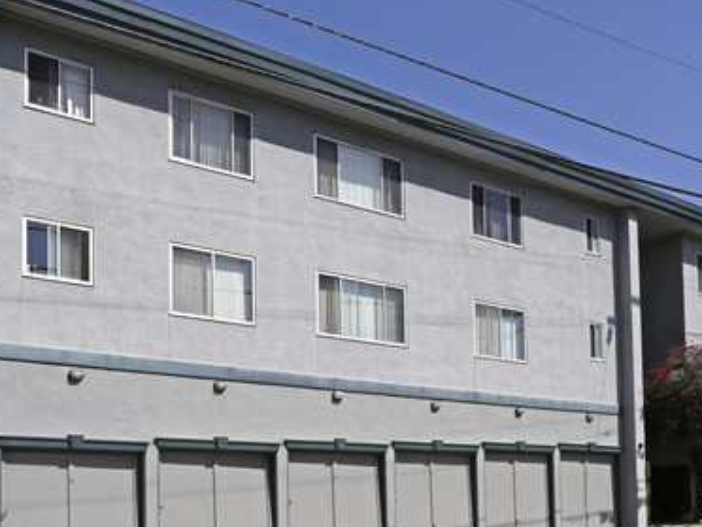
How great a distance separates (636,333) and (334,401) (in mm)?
11195

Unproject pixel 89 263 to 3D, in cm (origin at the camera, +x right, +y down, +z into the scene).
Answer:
(-440, 0, 2050)

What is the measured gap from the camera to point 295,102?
24.1 m

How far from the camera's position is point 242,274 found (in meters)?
22.9

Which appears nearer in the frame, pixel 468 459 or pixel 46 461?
pixel 46 461

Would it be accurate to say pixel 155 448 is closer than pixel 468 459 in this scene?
Yes

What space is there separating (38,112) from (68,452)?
562 centimetres

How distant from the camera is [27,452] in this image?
1914 centimetres

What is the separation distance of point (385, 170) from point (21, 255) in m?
9.10

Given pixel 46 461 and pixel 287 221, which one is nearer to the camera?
pixel 46 461

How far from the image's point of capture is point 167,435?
20957mm

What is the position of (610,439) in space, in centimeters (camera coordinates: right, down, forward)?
(666, 450, 3120)

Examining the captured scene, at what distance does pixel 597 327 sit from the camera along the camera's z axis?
103ft

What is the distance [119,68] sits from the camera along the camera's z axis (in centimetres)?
2146

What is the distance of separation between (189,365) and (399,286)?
6.08 meters

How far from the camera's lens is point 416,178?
26748mm

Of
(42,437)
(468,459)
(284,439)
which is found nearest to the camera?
(42,437)

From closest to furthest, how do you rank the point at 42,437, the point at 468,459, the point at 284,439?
the point at 42,437
the point at 284,439
the point at 468,459

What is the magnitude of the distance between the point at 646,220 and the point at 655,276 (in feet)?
8.65

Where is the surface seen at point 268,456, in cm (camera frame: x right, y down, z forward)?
(-153, 359, 2272)

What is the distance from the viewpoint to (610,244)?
106ft

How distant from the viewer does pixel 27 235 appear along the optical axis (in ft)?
65.1

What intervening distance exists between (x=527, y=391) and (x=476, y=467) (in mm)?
2672
